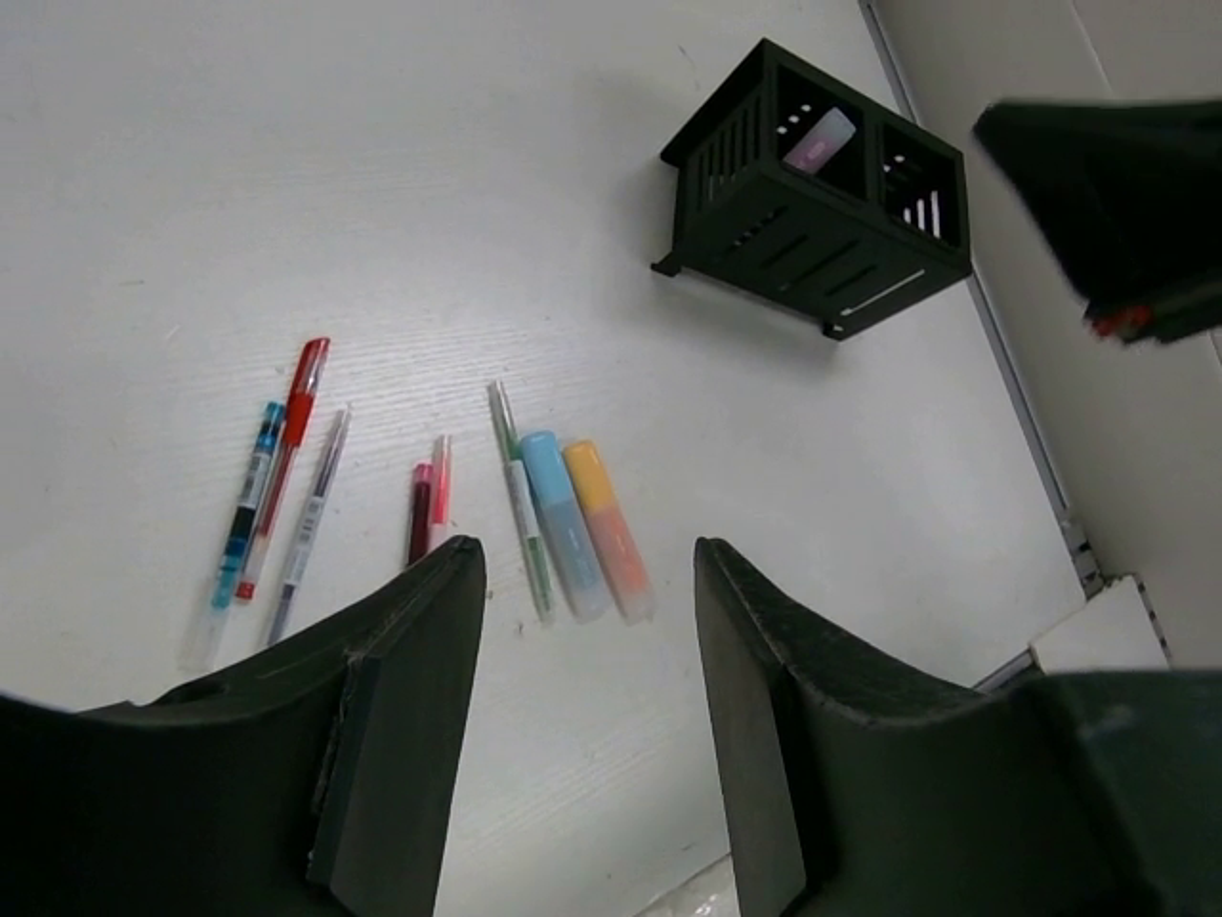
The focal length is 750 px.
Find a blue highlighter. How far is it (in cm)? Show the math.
Position in the image: (566, 533)
Edge pixels: (532, 433), (596, 617)
Span in the image = √((596 − 532)² + (617 − 433)²) = 195 px
Physical span ≈ 12.0 cm
Distance from the camera = focal length × physical span ÷ span in the image = 750 × 12.0 ÷ 195 = 46.2 cm
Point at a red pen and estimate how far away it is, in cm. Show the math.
Position in the image: (312, 362)
Edge pixels: (245, 601), (317, 339)
Span in the image = √((317 − 245)² + (601 − 339)²) = 272 px
Physical span ≈ 14.7 cm
Distance from the camera = focal length × physical span ÷ span in the image = 750 × 14.7 ÷ 272 = 40.5 cm
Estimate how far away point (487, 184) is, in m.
0.500
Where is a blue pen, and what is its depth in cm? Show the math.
Position in the image: (201, 648)
Edge pixels: (194, 669), (281, 406)
Span in the image = √((281 − 194)² + (669 − 406)²) = 277 px
Physical span ≈ 13.9 cm
Distance from the camera = focal length × physical span ÷ span in the image = 750 × 13.9 ÷ 277 = 37.6 cm
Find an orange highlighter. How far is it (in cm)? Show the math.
Position in the image: (617, 553)
Edge pixels: (573, 444), (644, 619)
Span in the image = √((644 − 573)² + (619 − 444)²) = 189 px
Physical span ≈ 12.1 cm
Distance from the camera = focal length × physical span ÷ span in the image = 750 × 12.1 ÷ 189 = 48.0 cm
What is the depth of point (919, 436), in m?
0.649
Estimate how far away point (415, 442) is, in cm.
43.7
